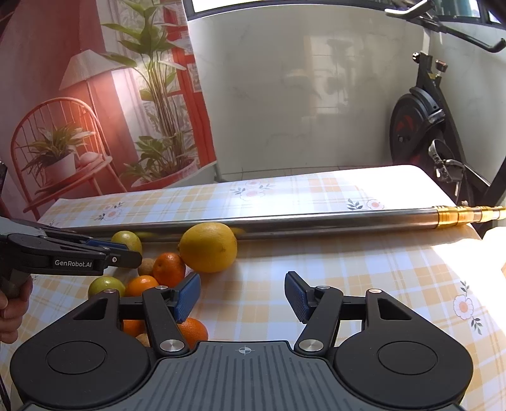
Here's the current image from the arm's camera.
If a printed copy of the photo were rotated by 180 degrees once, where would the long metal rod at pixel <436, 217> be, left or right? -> Left
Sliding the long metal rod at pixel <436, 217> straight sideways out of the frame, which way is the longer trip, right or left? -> Left
